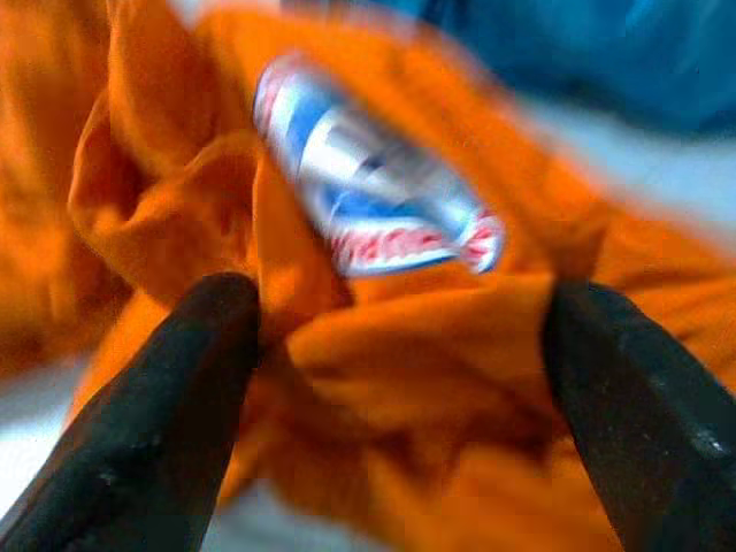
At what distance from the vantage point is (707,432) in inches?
2.22

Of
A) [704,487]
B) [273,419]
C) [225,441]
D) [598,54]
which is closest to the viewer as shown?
[704,487]

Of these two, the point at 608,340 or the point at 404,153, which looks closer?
the point at 608,340

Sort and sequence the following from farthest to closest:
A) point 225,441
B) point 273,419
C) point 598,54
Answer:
point 598,54 → point 273,419 → point 225,441

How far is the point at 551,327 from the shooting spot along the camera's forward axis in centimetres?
8.8

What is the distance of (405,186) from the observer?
0.098 metres

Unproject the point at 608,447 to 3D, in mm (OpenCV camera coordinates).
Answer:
(37, 27, 73)

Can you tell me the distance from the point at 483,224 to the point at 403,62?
5.7 cm

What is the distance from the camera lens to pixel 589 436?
78mm

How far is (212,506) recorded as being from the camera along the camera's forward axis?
0.245 ft

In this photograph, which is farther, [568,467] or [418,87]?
[418,87]

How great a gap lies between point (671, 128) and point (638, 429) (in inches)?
9.09

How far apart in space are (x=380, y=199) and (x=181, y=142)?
0.054 metres

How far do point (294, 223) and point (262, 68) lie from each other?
0.141ft

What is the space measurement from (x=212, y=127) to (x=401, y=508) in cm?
10.0

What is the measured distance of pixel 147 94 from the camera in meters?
0.111

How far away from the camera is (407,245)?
0.298ft

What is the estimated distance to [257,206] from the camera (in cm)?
9.9

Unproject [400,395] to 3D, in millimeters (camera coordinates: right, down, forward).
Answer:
(6, 23, 89)

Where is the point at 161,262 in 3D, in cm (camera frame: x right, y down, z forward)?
(-4.7, -0.3, 10.6)

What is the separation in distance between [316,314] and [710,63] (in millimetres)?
238

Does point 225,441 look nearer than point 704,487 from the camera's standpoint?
No

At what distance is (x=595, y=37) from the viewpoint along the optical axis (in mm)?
220
